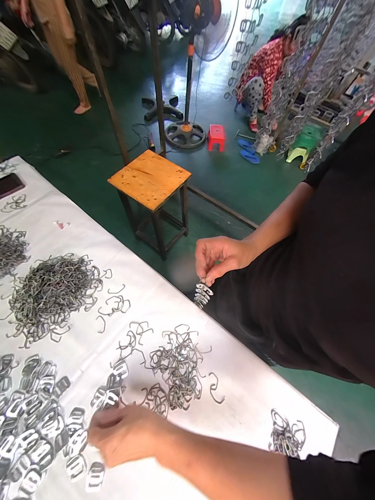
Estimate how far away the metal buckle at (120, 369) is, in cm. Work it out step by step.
Edges: (122, 359), (122, 379)
True size: about 4.3 cm
Size in pixels = 379 - 359 = 20 px
Focal length: about 170 px
Depth = focal length * true size / size in pixels = 170 * 4.3 / 20 = 36.5 cm
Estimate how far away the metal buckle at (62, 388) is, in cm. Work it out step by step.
Edges: (68, 378), (53, 395)
True size: about 4.7 cm
Size in pixels = sqrt((68 - 53)^2 + (395 - 378)^2) = 23 px
Depth = focal length * true size / size in pixels = 170 * 4.7 / 23 = 34.7 cm
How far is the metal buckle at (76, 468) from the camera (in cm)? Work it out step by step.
Edges: (76, 454), (76, 480)
True size: about 4.7 cm
Size in pixels = 480 - 454 = 26 px
Depth = focal length * true size / size in pixels = 170 * 4.7 / 26 = 30.7 cm
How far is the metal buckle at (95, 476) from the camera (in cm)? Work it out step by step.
Edges: (98, 461), (91, 492)
True size: about 5.6 cm
Size in pixels = sqrt((98 - 91)^2 + (492 - 461)^2) = 32 px
Depth = focal length * true size / size in pixels = 170 * 5.6 / 32 = 29.7 cm
